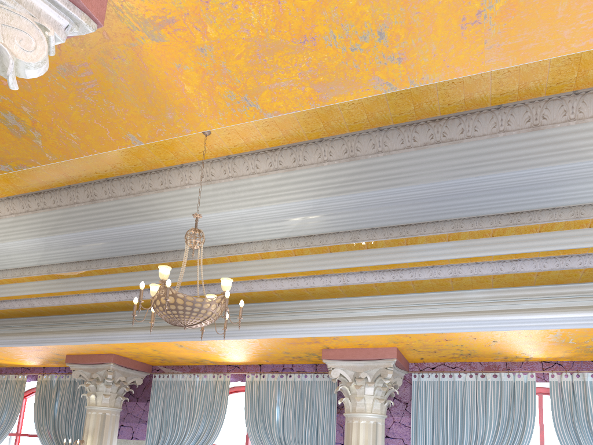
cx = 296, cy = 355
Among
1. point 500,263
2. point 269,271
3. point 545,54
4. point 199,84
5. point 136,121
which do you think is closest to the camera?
point 545,54

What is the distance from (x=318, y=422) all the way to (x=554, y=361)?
3501 millimetres

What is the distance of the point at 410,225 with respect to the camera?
5.34m

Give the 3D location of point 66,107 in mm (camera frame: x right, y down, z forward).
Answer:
(-1053, -1139, 2275)

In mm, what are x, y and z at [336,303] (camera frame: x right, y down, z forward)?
(530, -685, 6537)

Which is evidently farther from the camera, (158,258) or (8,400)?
(8,400)

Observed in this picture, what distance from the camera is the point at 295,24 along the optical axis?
1.76 m

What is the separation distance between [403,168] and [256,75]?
10.6ft

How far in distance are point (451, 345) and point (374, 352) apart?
1.01 meters

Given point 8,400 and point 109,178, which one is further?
point 8,400

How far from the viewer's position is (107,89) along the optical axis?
2.14 m

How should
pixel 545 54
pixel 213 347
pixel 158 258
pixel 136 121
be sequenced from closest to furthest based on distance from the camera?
1. pixel 545 54
2. pixel 136 121
3. pixel 158 258
4. pixel 213 347

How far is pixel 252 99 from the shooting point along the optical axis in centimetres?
215

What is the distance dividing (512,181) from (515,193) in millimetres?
151

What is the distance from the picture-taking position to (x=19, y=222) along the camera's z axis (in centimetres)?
681

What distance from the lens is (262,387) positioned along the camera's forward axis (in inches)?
328

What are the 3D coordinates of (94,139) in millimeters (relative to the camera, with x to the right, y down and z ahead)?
(-1021, -1092, 2501)

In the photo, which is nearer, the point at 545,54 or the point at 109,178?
the point at 545,54

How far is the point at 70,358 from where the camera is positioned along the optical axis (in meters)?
8.69

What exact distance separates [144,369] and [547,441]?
22.2 ft

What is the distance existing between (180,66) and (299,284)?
4212 millimetres

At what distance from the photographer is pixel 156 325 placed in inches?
288

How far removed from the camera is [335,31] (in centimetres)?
178
